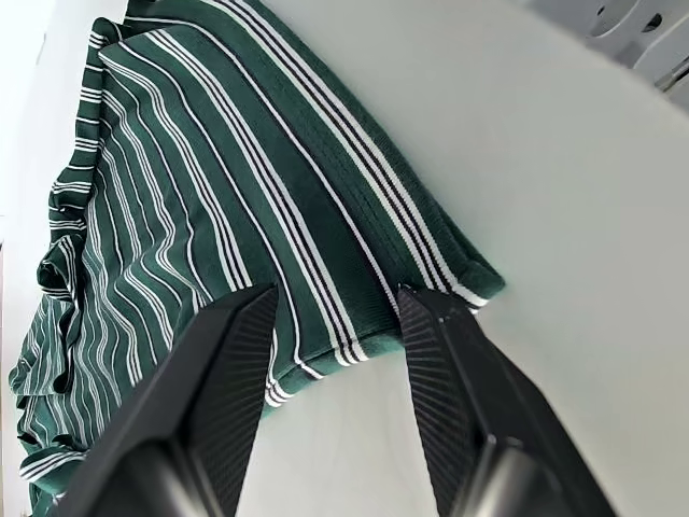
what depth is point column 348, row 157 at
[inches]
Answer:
The depth is 4.5 inches.
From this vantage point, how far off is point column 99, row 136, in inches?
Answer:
That's 10.4 inches.
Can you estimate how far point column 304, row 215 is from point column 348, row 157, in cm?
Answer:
I'd say 2.7 centimeters.
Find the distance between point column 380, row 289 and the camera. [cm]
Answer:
Looks like 10.3 centimeters.
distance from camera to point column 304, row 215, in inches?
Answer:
Looks like 4.8 inches.
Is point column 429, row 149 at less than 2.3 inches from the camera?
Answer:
Nope.
